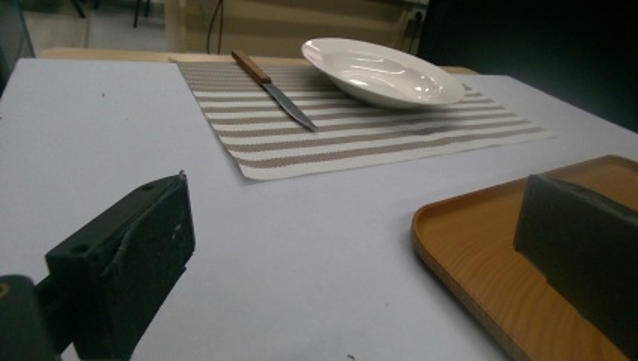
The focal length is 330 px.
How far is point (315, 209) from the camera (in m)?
0.218
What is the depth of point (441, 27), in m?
1.431
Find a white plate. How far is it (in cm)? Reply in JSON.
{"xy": [382, 71], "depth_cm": 47.0}
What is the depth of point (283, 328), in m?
0.148
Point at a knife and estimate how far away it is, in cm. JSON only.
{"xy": [273, 87], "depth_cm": 35.9}
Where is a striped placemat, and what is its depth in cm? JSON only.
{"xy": [361, 136], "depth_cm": 31.9}
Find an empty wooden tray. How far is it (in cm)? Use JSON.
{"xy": [482, 254], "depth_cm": 21.1}
